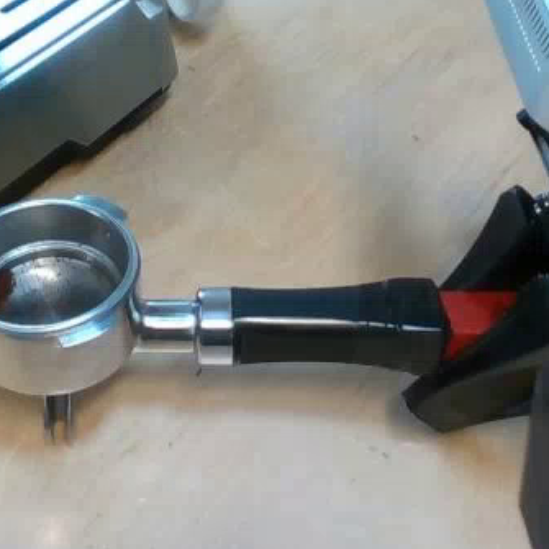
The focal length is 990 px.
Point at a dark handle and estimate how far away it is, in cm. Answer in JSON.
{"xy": [389, 325], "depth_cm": 32.1}
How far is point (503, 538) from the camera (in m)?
0.33
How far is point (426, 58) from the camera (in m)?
0.53
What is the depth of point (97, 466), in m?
0.33
